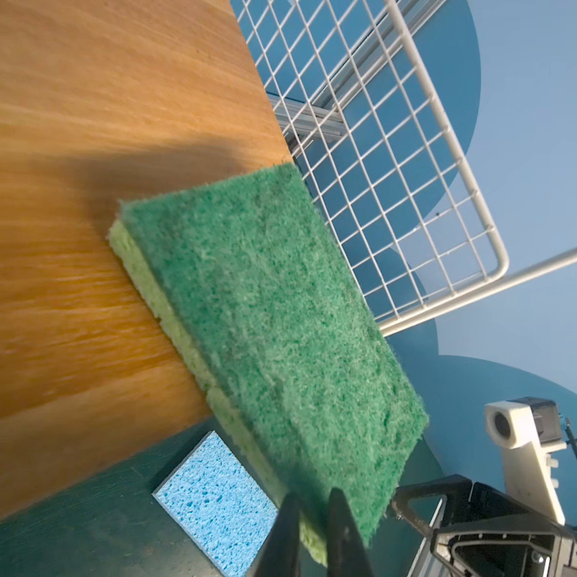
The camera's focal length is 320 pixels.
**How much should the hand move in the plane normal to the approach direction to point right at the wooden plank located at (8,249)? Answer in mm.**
It's 77 mm to the left and 64 mm up in the gripper's frame.

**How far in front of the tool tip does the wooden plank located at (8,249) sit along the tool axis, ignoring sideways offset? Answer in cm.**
Around 1.7 cm forward.

